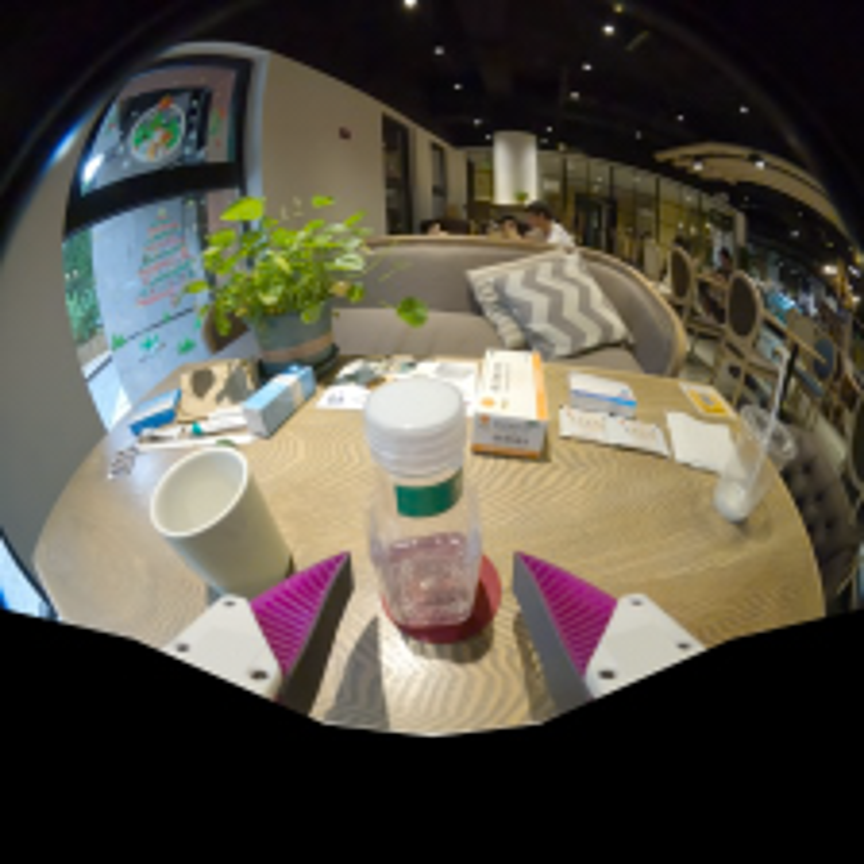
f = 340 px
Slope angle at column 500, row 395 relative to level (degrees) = 1
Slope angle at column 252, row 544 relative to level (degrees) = 89
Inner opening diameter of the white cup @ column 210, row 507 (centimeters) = 8
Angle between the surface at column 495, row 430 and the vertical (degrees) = 2
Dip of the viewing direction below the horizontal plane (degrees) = 38
